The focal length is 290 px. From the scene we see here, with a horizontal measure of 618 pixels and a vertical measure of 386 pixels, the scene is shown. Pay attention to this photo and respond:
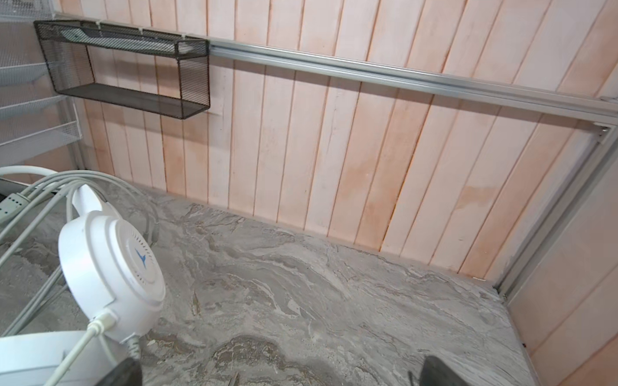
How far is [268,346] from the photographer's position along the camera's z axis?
0.473 meters

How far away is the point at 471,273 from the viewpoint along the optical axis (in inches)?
29.09

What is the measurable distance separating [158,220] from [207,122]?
261 mm

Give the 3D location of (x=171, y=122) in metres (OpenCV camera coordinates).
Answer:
(-0.366, -0.174, 0.741)

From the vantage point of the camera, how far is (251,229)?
28.37 inches

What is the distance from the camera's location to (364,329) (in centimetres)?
54.0

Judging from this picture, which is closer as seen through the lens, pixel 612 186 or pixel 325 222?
pixel 612 186

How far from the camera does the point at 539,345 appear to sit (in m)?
0.603

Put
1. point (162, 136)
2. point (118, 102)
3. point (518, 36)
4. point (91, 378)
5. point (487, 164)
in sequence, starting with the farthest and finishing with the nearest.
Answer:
point (162, 136) > point (487, 164) > point (118, 102) > point (518, 36) > point (91, 378)

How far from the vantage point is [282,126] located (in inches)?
27.16

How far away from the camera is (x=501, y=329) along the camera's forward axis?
0.598m

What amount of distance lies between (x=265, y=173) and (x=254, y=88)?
0.642 feet

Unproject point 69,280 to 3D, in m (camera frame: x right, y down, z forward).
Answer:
(-0.152, 0.052, 0.167)

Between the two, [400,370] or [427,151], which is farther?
[427,151]

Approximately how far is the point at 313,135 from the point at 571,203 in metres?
0.504

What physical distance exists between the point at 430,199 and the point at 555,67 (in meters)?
0.290

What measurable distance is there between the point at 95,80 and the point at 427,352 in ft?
3.129

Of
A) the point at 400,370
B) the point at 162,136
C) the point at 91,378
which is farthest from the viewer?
the point at 162,136

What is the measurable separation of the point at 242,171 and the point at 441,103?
473 millimetres

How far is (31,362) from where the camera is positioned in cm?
15.1

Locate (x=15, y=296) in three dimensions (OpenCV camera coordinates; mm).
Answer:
(-522, 173, 456)

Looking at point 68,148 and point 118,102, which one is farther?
point 68,148

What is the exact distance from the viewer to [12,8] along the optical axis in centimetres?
52.4
